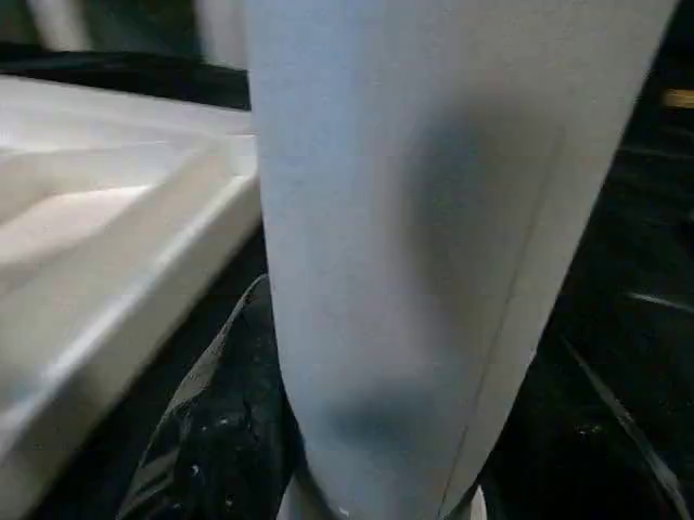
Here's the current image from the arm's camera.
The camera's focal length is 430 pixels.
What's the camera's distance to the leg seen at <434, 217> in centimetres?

The camera sees the leg seen at <434, 217> at a depth of 4.8 centimetres.

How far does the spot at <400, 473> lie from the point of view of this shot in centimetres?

Relative to the camera, the spot at <400, 473> sits at a depth of 7.1 centimetres.

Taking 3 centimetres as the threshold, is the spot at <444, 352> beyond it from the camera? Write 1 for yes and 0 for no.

1

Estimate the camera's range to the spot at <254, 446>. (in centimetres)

As far as I can tell, the spot at <254, 446> is 6.3 centimetres from the camera.

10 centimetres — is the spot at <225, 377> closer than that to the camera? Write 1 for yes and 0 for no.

1

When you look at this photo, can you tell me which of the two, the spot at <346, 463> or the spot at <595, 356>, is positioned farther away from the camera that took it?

From the camera's viewpoint, the farther of the spot at <346, 463> and the spot at <595, 356> is the spot at <595, 356>.

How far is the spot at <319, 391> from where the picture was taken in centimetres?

The distance between the camera and the spot at <319, 391> comes out to 6.6 centimetres.

